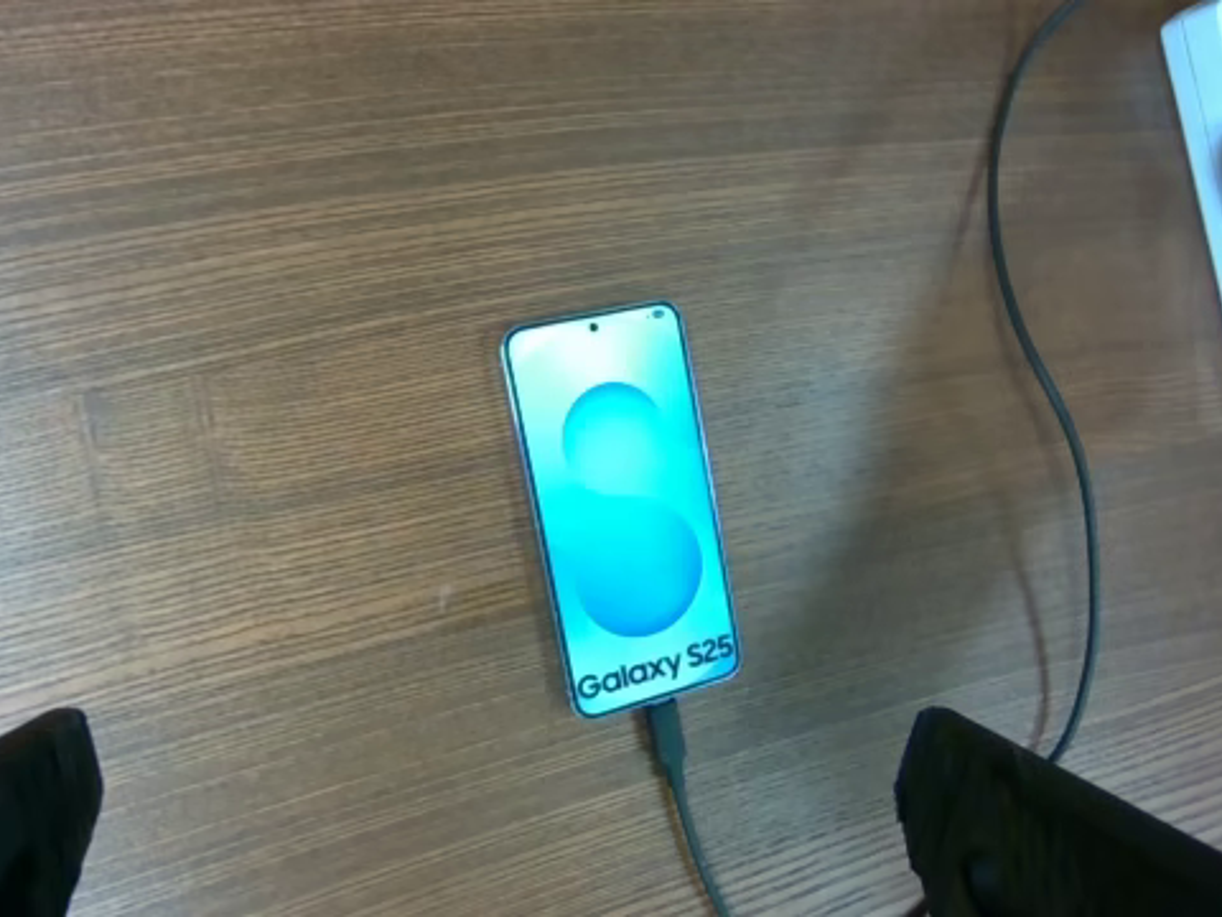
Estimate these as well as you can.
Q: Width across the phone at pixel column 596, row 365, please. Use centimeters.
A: 6.8 centimeters
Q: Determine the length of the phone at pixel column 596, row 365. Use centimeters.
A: 14.3 centimeters
